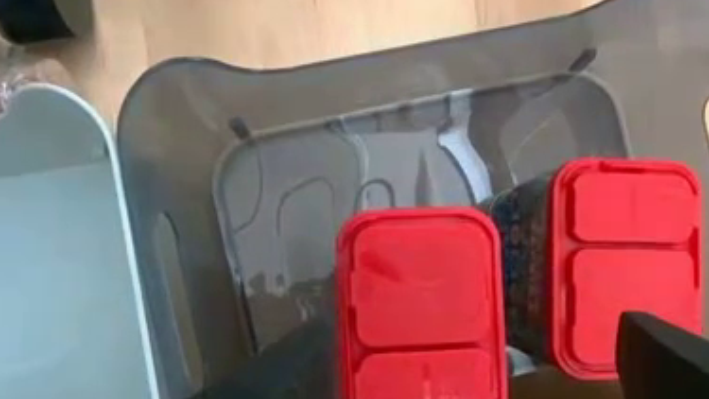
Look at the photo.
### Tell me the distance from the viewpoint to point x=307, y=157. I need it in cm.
26.9cm

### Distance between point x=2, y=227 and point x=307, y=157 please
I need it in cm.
12.6cm

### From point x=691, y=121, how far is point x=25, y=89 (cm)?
22.3cm

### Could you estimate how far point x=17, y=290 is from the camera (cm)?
25.9cm

